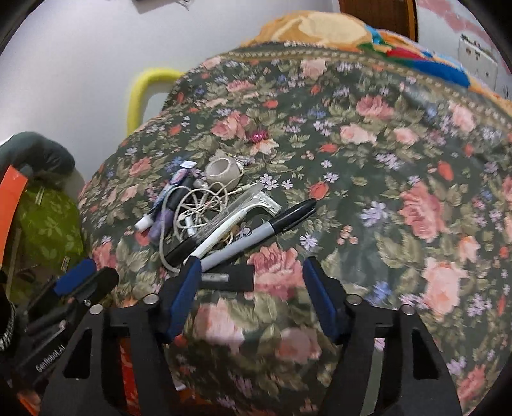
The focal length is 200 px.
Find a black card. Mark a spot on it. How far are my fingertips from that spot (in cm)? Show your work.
Where the fingertips would meet: at (251, 266), depth ≈ 12.9 cm
Black card: at (233, 277), depth ≈ 16.5 cm
Forward = object depth − fingertip depth = 16.5 − 12.9 = 3.6 cm
Right of the fingertips ≈ -1.5 cm
Down from the fingertips ≈ 2.1 cm
Distance = √(forward² + right² + down²) = √(3.6² + (-1.5)² + 2.1²) = 4.4 cm
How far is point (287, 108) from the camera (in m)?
0.276
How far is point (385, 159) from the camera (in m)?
0.177
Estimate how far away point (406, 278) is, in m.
0.116
